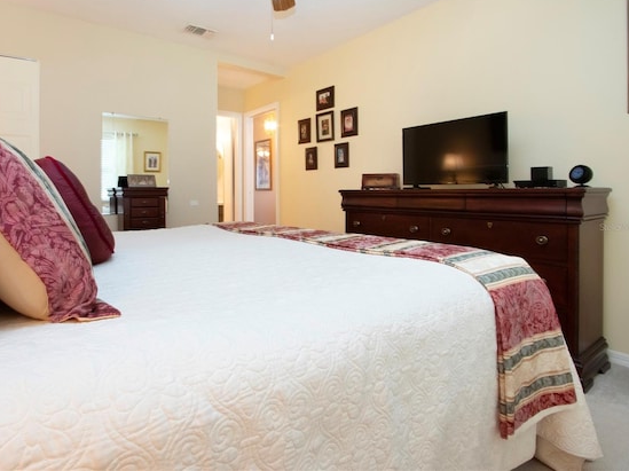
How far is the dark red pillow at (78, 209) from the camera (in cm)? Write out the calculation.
Edge pixels: (50, 156), (108, 260)
Physical size ≈ 42.8 cm
Size in pixels = √((108 − 50)² + (260 − 156)²) = 119 px
Focal length ≈ 380 px
Distance from the camera = focal length × physical size / size in pixels = 380 × 42.8 / 119 = 136.7 cm
